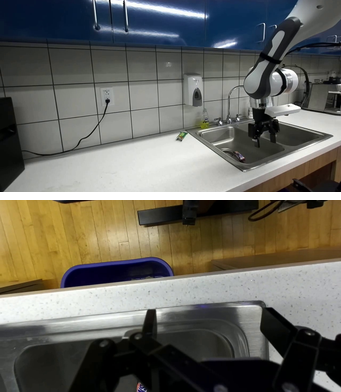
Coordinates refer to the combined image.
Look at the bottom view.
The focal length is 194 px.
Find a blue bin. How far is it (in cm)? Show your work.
Location: (117, 263)
Edges: (62, 277), (169, 265)
Size in pixels = sqrt((169 - 62)^2 + (277 - 265)^2) = 108 px
Real size: about 36.0 cm
Depth = focal length * real size / size in pixels = 194 * 36.0 / 108 = 64.7 cm
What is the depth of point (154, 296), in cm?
27.8
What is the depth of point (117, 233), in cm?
109.2
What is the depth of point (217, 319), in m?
0.278
